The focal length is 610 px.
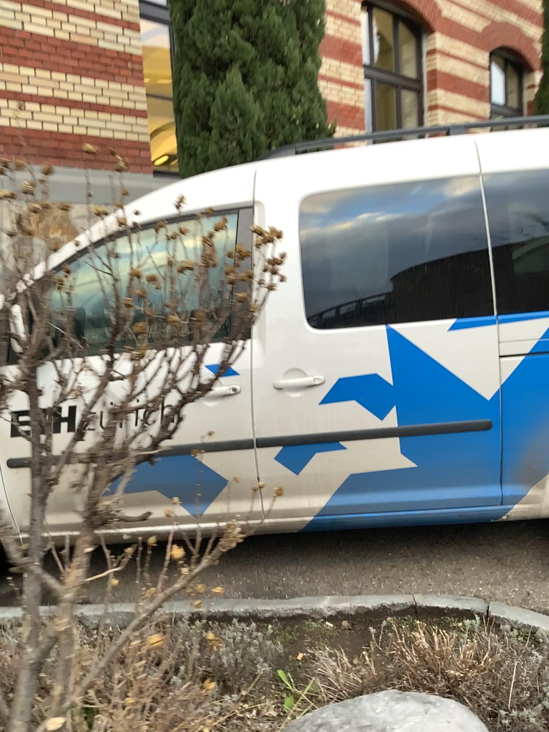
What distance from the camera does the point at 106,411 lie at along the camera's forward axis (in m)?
1.34

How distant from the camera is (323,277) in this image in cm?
231

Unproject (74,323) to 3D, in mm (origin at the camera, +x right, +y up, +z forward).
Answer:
(-412, 72, 1260)

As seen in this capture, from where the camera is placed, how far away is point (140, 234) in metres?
1.28

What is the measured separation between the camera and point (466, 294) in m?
2.30

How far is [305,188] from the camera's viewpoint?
2.35m

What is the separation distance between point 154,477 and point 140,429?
117 cm

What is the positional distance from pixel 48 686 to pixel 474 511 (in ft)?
5.54

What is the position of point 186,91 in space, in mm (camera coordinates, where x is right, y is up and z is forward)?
(-644, 1964, 4480)

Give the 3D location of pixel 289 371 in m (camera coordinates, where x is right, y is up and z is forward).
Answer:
(0.06, -0.05, 2.32)

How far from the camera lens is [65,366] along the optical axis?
4.94ft

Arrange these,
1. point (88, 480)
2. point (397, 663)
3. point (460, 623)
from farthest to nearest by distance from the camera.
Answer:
point (460, 623) > point (397, 663) > point (88, 480)

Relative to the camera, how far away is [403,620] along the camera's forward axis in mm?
2100

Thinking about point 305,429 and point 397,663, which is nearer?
point 397,663

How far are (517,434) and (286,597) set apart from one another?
1078mm

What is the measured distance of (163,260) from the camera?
1.24 metres

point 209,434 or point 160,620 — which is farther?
point 209,434

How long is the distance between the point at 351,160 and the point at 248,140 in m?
2.17

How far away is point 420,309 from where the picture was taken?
2299 millimetres

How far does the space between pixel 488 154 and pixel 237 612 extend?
1.92m

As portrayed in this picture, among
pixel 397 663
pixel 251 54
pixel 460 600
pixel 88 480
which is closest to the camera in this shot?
pixel 88 480

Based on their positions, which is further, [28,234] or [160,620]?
[160,620]

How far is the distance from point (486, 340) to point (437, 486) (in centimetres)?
60
